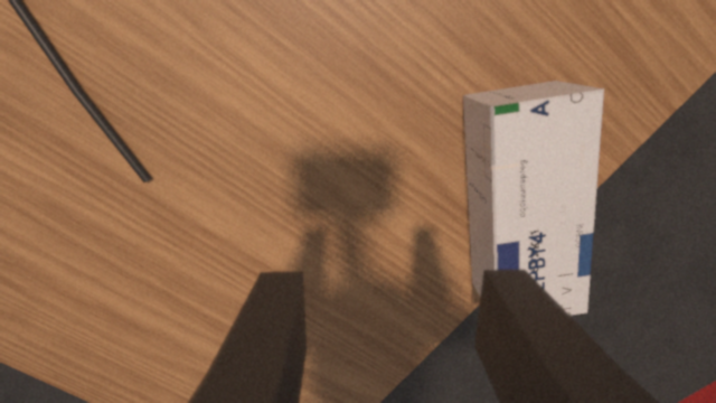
Q1. how far is the box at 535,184 in front of gripper along the direction its pointing
Answer in centimetres.
A1. The approach-axis offset between the TCP and the box is 6.3 cm.

Q2. how far is the spot at 101,136 in front of gripper along the direction its pointing
Answer in centimetres.
A2. The approach-axis offset between the TCP and the spot at 101,136 is 9.4 cm.

Q3. how far is the spot at 260,61 in front of gripper along the direction its pointing
Answer in centimetres.
A3. The approach-axis offset between the TCP and the spot at 260,61 is 9.4 cm.

Q4. how far is the spot at 368,335 in front of gripper along the direction its pointing
Answer in centimetres.
A4. The approach-axis offset between the TCP and the spot at 368,335 is 9.9 cm.

Q5. How far do I need to slide sideways to line up with the box? Answer in centimetres.
A5. The lateral offset of the box from the gripper fingertips is 5.9 cm to the right.

Q6. Before grasping the spot at 260,61, what lateral and vertical alignment move is needed? Answer in centimetres.
A6. The alignment correction needed for the spot at 260,61 in the gripper frame is 4.4 cm to the left and 5.3 cm up.

